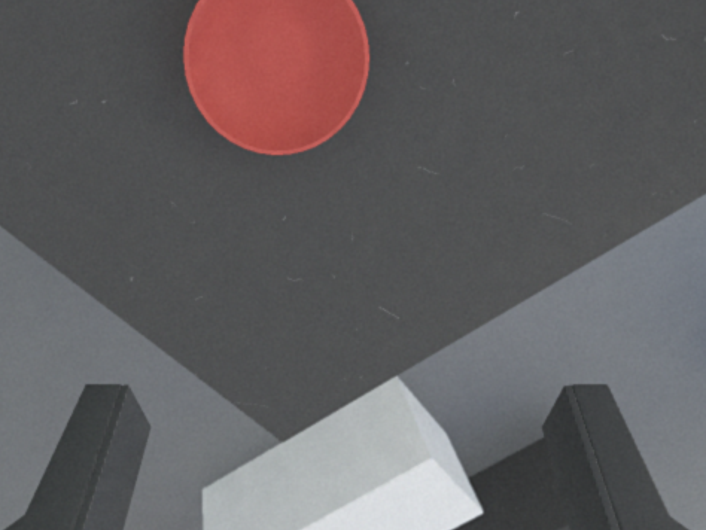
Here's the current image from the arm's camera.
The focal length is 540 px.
i need the depth for the bowl at 276,55
A: 0.061 m
B: 0.209 m
C: 0.112 m
D: 0.388 m
D
What's the depth to the spot at pixel 638,104?
A: 0.491 m
B: 1.015 m
C: 4.340 m
D: 2.099 m
A
Please determine how far apart the bowl at 276,55 and the spot at pixel 258,155 are.
A: 0.041 m
B: 0.077 m
B
